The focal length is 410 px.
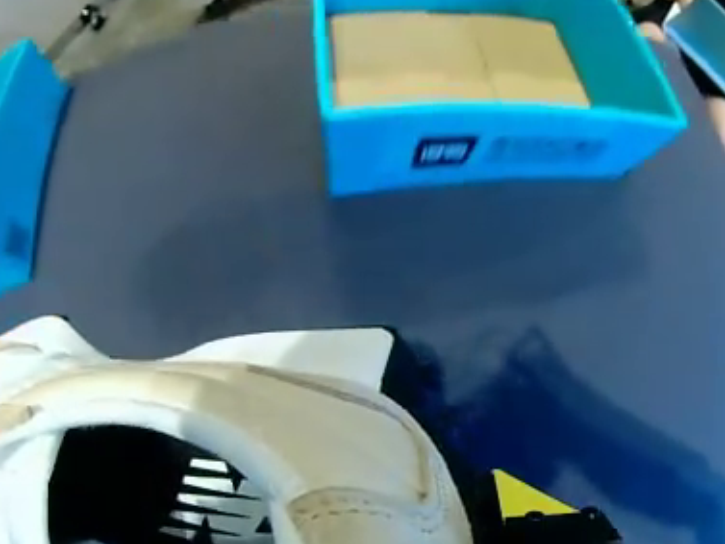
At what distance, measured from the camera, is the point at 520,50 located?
0.488m

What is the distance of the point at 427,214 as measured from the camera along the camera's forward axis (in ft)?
1.372

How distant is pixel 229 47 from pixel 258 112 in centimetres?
14.3

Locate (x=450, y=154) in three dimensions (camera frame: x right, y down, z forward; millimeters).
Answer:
(79, -112, 364)

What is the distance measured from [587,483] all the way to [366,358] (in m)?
0.382

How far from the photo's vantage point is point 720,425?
13.94 inches

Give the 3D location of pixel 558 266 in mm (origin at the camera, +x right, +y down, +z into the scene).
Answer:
(213, -10, 407)

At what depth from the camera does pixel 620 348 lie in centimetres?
38.2

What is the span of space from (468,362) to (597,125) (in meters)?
0.266

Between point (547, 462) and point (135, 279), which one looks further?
point (135, 279)

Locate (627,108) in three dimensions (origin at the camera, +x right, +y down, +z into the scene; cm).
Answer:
(31.3, -22.0, 39.8)

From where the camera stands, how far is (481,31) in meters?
0.493

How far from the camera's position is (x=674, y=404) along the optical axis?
1.192 feet

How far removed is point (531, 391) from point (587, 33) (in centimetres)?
49.5

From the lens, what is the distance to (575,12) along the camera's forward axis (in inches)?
17.66

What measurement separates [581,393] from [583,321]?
79 millimetres

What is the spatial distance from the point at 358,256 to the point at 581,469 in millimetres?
328

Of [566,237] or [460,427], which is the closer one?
[460,427]

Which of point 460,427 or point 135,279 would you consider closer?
point 460,427

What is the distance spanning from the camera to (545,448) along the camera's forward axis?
0.353m

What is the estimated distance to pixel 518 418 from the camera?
0.363 m
